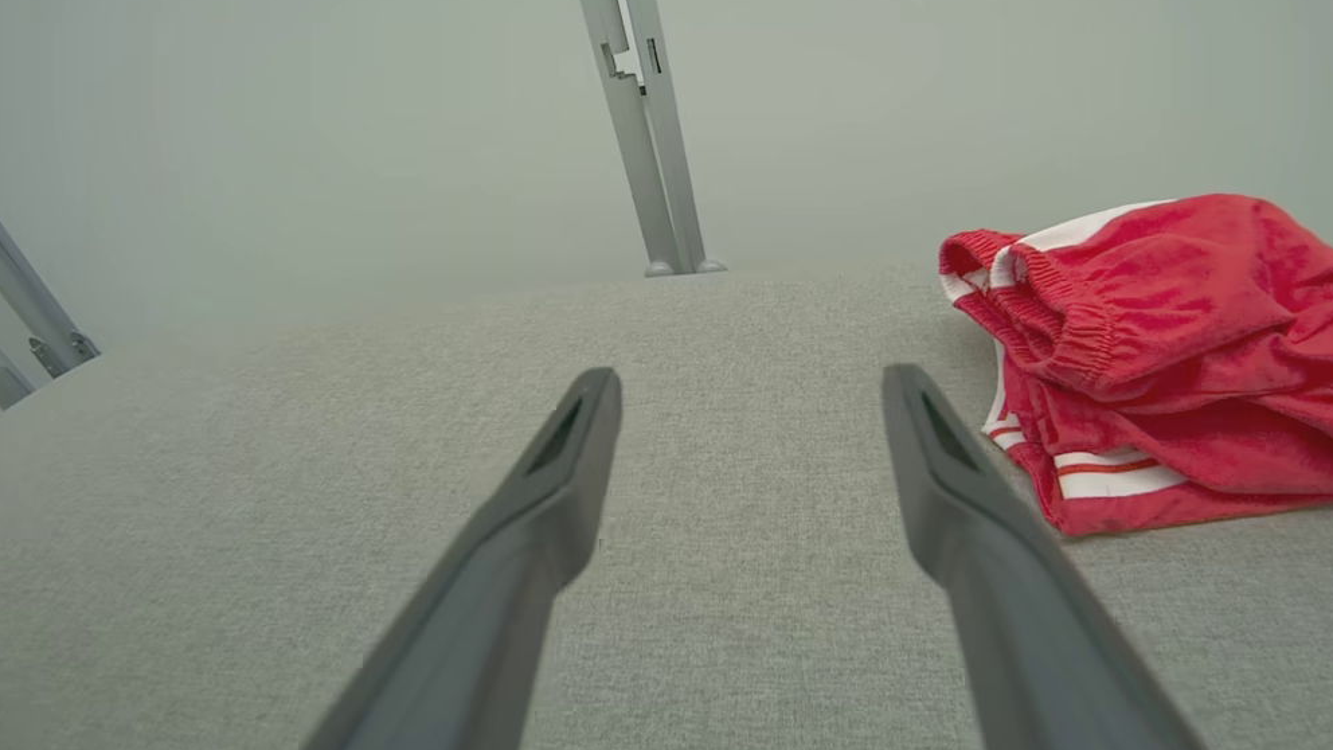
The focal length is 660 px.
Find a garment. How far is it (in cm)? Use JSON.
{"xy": [1232, 383], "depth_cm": 23.3}
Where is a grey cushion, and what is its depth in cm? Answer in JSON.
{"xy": [157, 554], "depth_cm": 32.8}
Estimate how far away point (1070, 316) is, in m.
0.245
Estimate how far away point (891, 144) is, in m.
0.719
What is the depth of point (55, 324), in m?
1.010
